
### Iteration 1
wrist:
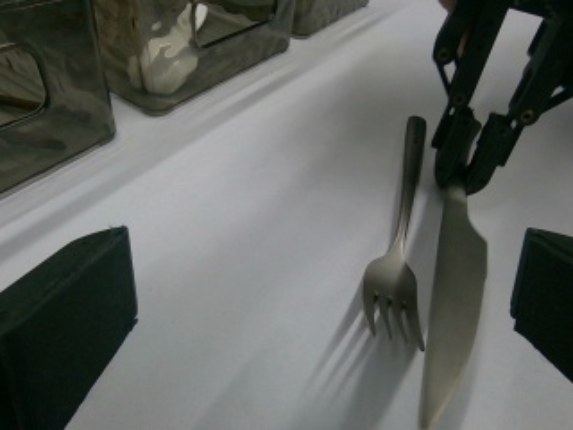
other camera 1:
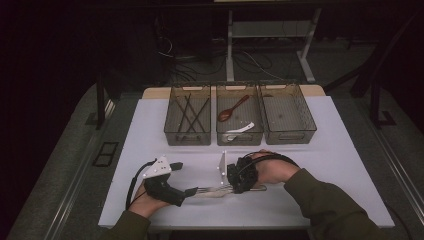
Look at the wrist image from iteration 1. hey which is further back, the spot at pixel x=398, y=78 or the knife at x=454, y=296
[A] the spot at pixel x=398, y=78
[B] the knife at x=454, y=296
[A] the spot at pixel x=398, y=78

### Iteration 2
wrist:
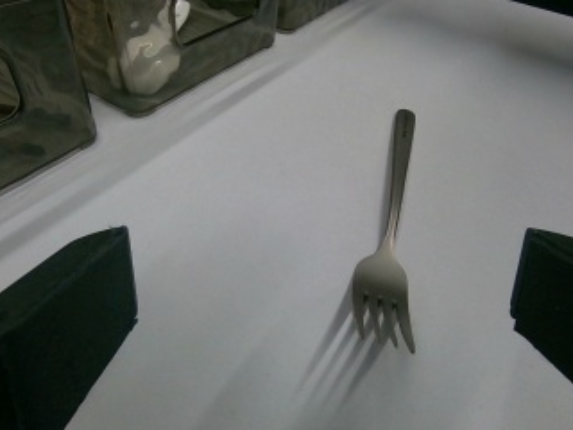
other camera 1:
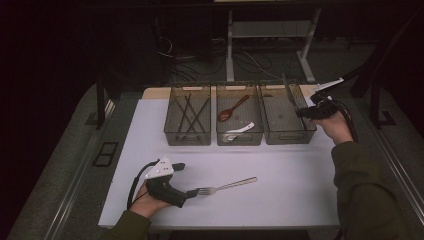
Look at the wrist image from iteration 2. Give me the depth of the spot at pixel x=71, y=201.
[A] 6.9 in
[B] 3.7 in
[A] 6.9 in
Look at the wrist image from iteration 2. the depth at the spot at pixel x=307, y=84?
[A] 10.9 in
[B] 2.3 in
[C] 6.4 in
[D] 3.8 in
[A] 10.9 in
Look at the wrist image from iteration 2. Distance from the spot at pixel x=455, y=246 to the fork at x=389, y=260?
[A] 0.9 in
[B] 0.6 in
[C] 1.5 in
[C] 1.5 in
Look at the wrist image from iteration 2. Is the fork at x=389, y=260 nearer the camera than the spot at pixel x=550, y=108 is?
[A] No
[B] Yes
[B] Yes
